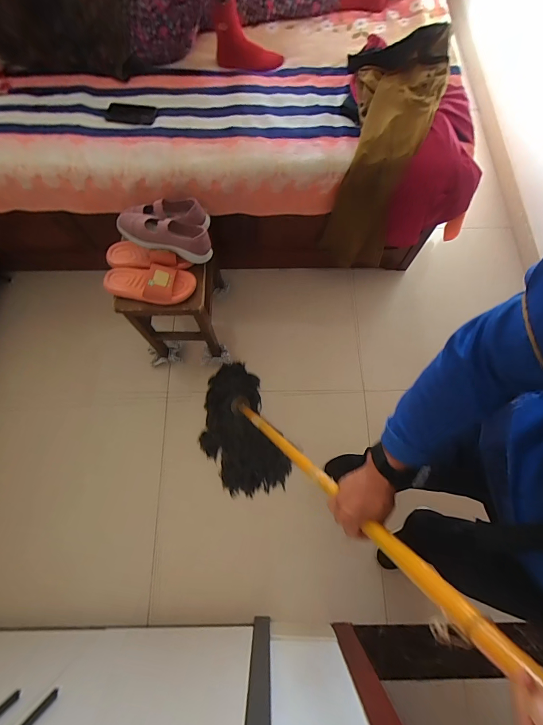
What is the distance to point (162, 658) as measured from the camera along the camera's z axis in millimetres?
854

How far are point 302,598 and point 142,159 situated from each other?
150.2cm

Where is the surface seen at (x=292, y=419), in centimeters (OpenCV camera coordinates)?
(8.7, 23.5, 136.0)

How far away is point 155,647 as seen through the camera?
0.885 meters

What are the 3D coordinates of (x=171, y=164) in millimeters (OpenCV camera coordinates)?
(-307, -612, 1008)

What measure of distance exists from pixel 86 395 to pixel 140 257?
2.175ft

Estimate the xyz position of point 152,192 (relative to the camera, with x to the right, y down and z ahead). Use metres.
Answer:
(-0.385, -0.552, 1.060)

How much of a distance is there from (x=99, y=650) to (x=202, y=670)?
273mm

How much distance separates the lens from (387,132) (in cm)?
93.4

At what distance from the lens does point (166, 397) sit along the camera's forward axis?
136.4 cm

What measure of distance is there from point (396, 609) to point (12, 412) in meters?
1.543

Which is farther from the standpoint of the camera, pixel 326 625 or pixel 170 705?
pixel 326 625

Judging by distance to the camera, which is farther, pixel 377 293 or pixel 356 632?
pixel 377 293

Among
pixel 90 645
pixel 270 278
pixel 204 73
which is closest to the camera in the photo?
pixel 90 645

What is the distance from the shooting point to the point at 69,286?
4.516 feet

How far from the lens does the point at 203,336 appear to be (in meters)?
1.169

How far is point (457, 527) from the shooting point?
839 millimetres

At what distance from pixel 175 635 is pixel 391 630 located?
0.680m

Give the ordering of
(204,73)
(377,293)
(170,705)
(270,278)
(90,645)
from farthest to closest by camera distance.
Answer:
(377,293)
(270,278)
(204,73)
(90,645)
(170,705)

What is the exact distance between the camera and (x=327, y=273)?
1675mm

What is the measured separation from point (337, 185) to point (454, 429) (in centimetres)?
87.2

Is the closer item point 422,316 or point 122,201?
point 122,201

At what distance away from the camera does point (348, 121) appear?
1.003m
